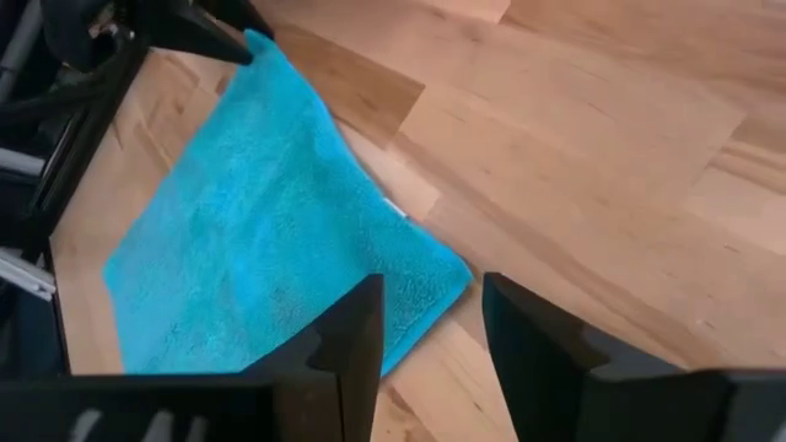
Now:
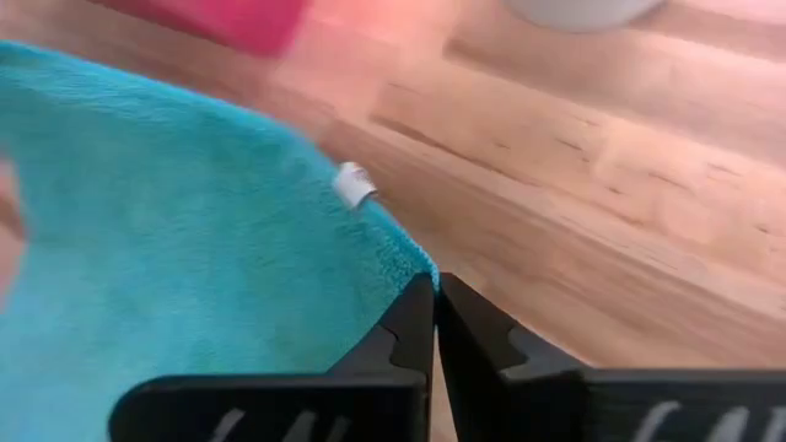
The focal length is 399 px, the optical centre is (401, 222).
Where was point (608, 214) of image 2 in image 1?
out of view
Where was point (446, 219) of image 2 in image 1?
[688, 45]
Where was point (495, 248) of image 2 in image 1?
[769, 72]
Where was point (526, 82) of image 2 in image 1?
out of view
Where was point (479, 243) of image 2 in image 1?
[740, 69]
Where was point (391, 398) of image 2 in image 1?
on the gripper
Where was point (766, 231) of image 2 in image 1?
out of view
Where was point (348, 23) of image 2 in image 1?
out of view
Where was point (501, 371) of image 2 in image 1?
on the gripper
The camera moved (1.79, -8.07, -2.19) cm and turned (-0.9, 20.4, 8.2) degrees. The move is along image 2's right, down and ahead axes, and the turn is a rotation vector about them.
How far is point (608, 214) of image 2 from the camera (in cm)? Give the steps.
In image 1: out of view, so can't triangulate
Estimated depth ≈ 18.0 cm
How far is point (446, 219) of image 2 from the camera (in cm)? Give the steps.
In image 1: (688, 45)
Lens distortion: small
Without the rotation = (688, 45) rotated by (0.9, -20.4, -8.2) degrees = (489, 40)
Shift in y = 40 − 219 = -179 px
Pixels from centre = 40 − 222 = -182 px
Depth = (focal length × move down − pixels from centre × move ahead) ÷ shift = (399 × (-8.07) − (-182) × (-2.19)) ÷ (-179) = (-3219.93 − 398.58) ÷ (-179) = -3618.51 ÷ (-179) = 20.2 cm
